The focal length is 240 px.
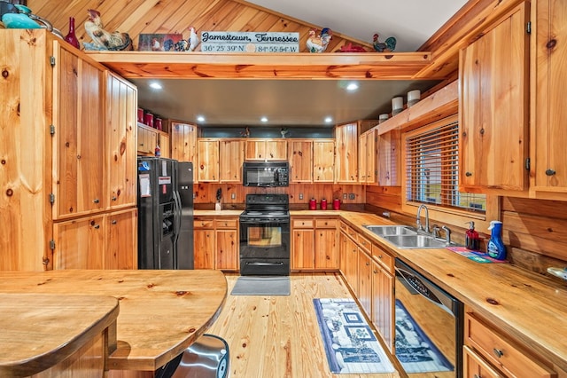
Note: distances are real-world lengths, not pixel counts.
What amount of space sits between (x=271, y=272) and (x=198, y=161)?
7.04 feet

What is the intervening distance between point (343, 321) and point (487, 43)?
2.52 metres

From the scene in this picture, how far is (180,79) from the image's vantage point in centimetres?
230

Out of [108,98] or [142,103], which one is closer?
[108,98]

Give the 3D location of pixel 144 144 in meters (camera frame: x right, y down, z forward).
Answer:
(-1.74, -0.56, 3.06)

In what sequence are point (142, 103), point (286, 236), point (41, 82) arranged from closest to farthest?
1. point (41, 82)
2. point (142, 103)
3. point (286, 236)

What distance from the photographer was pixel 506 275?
4.35 feet

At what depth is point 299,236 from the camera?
385 centimetres

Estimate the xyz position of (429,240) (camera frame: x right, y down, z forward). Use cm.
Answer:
(135, 47, 226)

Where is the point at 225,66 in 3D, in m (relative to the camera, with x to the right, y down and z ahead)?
(-0.49, -1.04, 2.06)

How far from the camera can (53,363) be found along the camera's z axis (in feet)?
1.50

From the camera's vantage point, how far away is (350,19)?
7.14ft

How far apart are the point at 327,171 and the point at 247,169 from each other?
134 centimetres

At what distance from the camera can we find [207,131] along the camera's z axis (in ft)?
13.8

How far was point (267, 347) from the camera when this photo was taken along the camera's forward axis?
213 cm

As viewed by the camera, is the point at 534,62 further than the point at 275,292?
No

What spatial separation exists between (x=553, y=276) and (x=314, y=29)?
8.32 ft

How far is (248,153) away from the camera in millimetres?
4086

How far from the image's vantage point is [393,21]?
6.75 ft

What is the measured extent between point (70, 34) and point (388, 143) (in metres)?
3.32

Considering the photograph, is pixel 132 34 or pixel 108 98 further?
pixel 132 34

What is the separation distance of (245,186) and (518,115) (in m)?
3.53

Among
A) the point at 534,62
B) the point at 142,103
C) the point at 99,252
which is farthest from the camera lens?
the point at 142,103
